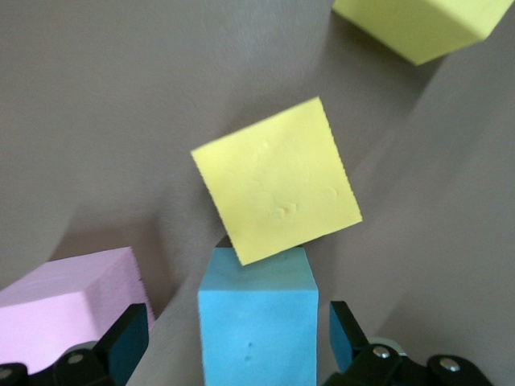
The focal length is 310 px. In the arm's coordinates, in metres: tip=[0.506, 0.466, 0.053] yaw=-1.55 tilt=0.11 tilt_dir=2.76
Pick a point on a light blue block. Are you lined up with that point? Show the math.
Light blue block: at (258, 307)
Going straight down, the gripper lands at: (238, 307)
Offset right in the picture ≈ 0.010 m
Offset up in the picture ≈ 0.009 m
Picture right, in the arm's axes = (cos(yaw), sin(yaw)) = (cos(-1.55), sin(-1.55)) = (0.021, -1.000)
Picture up, in the arm's axes = (-sin(yaw), cos(yaw)) = (1.000, 0.021)
Move = offset right × picture right + offset up × picture up = 0.010 × (0.021, -1.000) + 0.009 × (1.000, 0.021) = (0.009, -0.010) m
New position = tip + move = (0.506, 0.466) + (0.009, -0.010) = (0.515, 0.456) m
Length of the move = √(0.009² + (-0.010)²) = 0.013 m
Lined up (within 0.02 m)? 0.013 < 0.02, so yes
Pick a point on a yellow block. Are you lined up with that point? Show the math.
Yellow block: at (274, 176)
Going straight down, the gripper lands at: (238, 307)
Offset right in the picture ≈ 0.018 m
Offset up in the picture ≈ 0.071 m
Picture right, in the arm's axes = (cos(yaw), sin(yaw)) = (cos(-1.55), sin(-1.55)) = (0.021, -1.000)
Picture up, in the arm's axes = (-sin(yaw), cos(yaw)) = (1.000, 0.021)
Move = offset right × picture right + offset up × picture up = 0.018 × (0.021, -1.000) + 0.071 × (1.000, 0.021) = (0.071, -0.017) m
New position = tip + move = (0.506, 0.466) + (0.071, -0.017) = (0.577, 0.449) m
Length of the move = √(0.071² + (-0.017)²) = 0.073 m
Lined up (within 0.02 m)? 0.073 ≥ 0.02, so no
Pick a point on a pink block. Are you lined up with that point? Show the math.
Pink block: at (65, 305)
Going straight down, the gripper lands at: (238, 307)
Offset right in the picture ≈ -0.087 m
Offset up in the picture ≈ 0.007 m
Picture right, in the arm's axes = (cos(yaw), sin(yaw)) = (cos(-1.55), sin(-1.55)) = (0.021, -1.000)
Picture up, in the arm's axes = (-sin(yaw), cos(yaw)) = (1.000, 0.021)
Move = offset right × picture right + offset up × picture up = -0.087 × (0.021, -1.000) + 0.007 × (1.000, 0.021) = (0.005, 0.087) m
New position = tip + move = (0.506, 0.466) + (0.005, 0.087) = (0.511, 0.553) m
Length of the move = √(0.005² + 0.087²) = 0.087 m
Lined up (within 0.02 m)? 0.087 ≥ 0.02, so no
